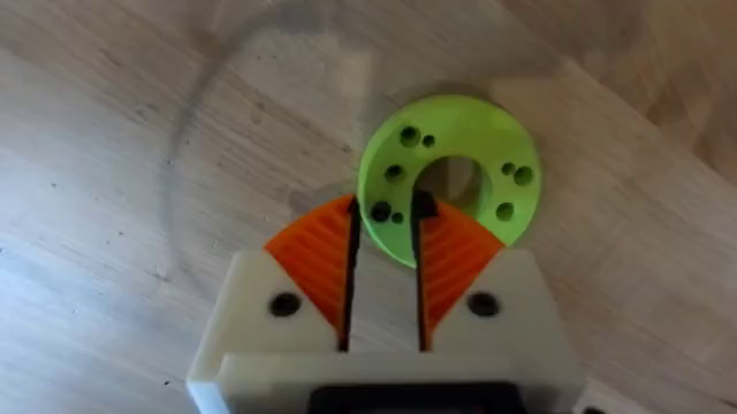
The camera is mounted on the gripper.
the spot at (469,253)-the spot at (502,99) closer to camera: the spot at (469,253)
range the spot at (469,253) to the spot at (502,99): 9.0cm
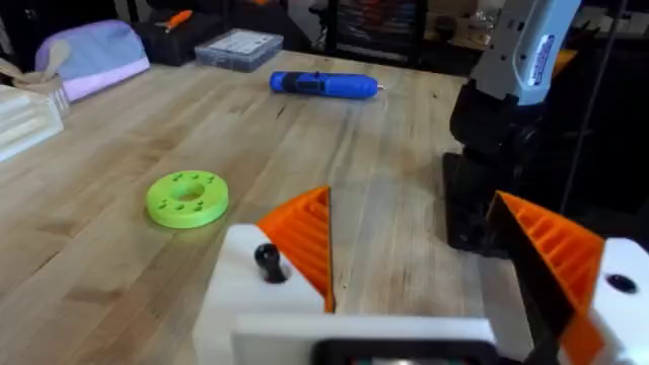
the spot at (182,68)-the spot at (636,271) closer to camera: the spot at (636,271)
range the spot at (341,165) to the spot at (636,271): 42.2cm
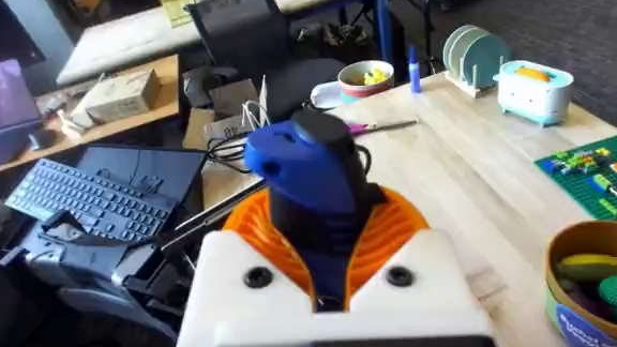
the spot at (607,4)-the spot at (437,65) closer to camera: the spot at (437,65)
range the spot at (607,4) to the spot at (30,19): 387.4cm
